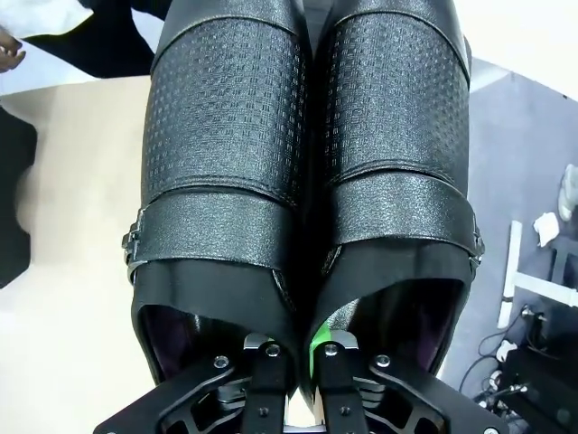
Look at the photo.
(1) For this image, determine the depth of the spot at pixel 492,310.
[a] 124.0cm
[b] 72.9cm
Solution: [a]
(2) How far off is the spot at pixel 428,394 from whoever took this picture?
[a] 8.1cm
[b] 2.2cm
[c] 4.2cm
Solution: [a]
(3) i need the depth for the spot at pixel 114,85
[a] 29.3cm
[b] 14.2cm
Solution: [a]
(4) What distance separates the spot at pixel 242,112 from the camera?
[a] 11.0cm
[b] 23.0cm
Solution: [a]
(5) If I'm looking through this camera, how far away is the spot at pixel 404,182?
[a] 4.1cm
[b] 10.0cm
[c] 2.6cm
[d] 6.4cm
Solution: [b]
